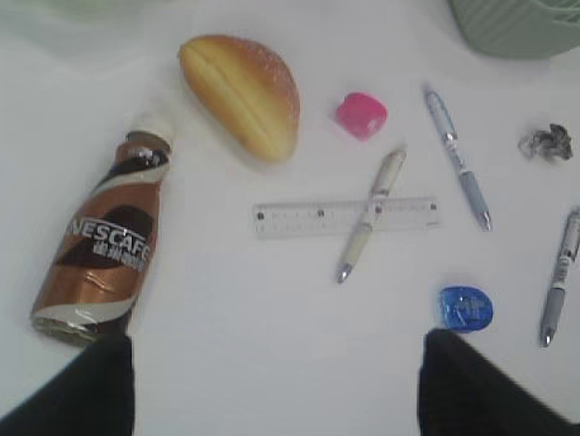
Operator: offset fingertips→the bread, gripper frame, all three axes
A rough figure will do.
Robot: Left: 3 centimeters, up: 0 centimeters and forward: 36 centimeters
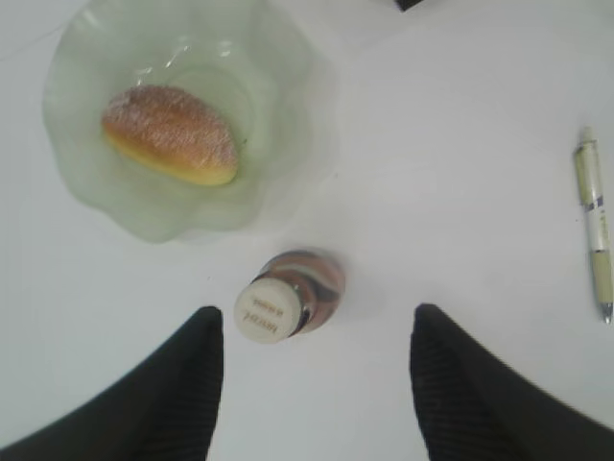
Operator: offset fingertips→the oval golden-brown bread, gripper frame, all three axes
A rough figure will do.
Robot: Left: 11 centimeters, up: 1 centimeter and forward: 25 centimeters
